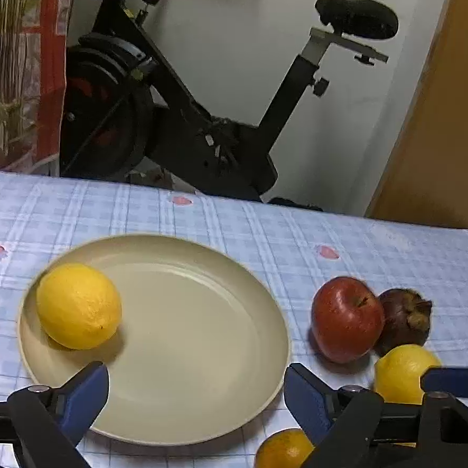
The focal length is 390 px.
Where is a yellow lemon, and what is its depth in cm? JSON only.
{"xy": [80, 309], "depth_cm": 22.7}
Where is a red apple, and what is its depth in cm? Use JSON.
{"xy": [347, 316], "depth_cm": 26.5}
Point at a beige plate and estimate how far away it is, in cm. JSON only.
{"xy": [197, 354], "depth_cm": 27.6}
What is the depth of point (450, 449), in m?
0.061
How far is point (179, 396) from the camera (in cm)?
24.6
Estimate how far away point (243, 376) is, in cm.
26.3
